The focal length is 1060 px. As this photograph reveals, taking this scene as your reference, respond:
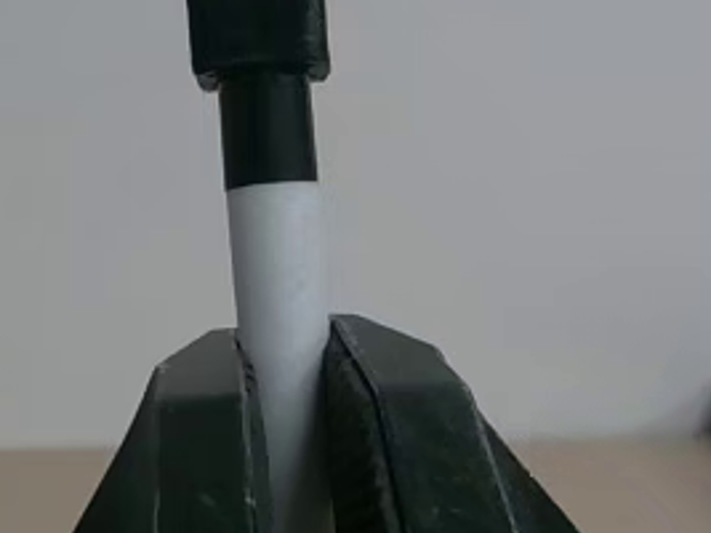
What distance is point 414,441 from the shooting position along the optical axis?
73 mm

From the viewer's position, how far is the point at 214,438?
74 mm

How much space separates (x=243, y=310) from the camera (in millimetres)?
96

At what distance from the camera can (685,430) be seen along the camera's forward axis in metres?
0.703

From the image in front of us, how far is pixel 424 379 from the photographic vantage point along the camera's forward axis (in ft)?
0.266

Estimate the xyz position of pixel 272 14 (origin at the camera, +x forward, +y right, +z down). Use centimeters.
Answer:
(9.7, -0.8, -2.3)

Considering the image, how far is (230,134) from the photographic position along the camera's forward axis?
9.8 cm

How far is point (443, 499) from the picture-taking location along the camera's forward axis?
0.069 m

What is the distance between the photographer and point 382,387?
8.0 cm

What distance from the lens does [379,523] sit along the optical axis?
69 millimetres

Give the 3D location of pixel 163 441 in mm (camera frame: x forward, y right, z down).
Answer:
(74, -14, 13)
